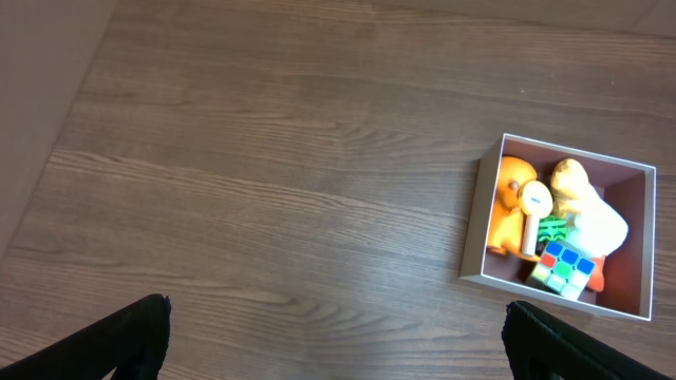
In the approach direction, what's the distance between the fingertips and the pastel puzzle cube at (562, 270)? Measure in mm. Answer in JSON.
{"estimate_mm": 270}

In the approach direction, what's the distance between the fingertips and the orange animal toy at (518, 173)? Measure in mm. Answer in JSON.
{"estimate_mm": 359}

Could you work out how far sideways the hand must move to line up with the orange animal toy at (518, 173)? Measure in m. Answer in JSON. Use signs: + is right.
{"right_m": 0.244}

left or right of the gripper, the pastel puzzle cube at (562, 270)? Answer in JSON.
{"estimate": "right"}

